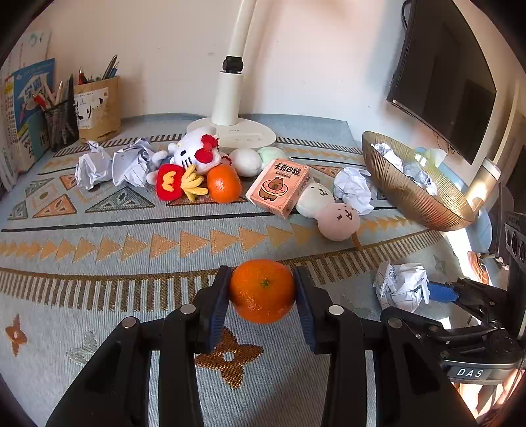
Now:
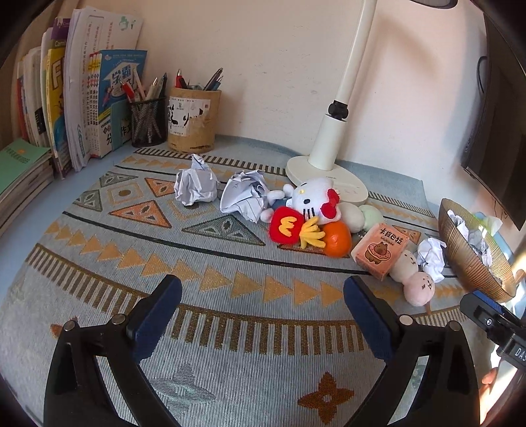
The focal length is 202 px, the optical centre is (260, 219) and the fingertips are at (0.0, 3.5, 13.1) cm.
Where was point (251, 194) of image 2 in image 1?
[137, 161]
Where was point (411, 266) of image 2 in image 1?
[322, 198]
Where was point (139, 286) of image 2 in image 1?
[54, 270]
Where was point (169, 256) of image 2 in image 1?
[74, 237]
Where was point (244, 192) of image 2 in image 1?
[133, 162]
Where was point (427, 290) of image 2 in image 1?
[347, 220]
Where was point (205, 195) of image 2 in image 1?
[101, 174]
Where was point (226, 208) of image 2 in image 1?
[118, 181]
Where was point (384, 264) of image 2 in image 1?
[280, 199]
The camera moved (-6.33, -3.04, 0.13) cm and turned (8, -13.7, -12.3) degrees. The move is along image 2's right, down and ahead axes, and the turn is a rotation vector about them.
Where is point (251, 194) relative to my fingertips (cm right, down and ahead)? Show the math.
In image 1: (137, 161)
Lens distortion: too large to triangulate
Depth ≈ 21.0 cm
Right of the camera = (x − centre x) × depth / focal length = (251 − 260) × 21.0 / 202 = -0.9 cm
Down from the camera = (y − centre y) × depth / focal length = (194 − 219) × 21.0 / 202 = -2.6 cm
Offset = (right, down, depth) − fingertips = (-0.9, -2.6, 21.0) − (0.0, 3.5, 13.1) = (-0.9, -6.1, 7.9) cm
Would the fingertips close on that exact spot? no
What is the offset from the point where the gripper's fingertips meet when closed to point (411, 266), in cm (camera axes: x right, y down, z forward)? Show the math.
In image 1: (322, 198)
Lens distortion: too large to triangulate
Depth ≈ 17.7 cm
Right of the camera ≈ 17.0 cm
Down from the camera ≈ 5.4 cm
Offset = (right, down, depth) − fingertips = (17.0, 5.4, 17.7) − (0.0, 3.5, 13.1) = (17.0, 1.9, 4.6) cm
Would the fingertips close on that exact spot? no
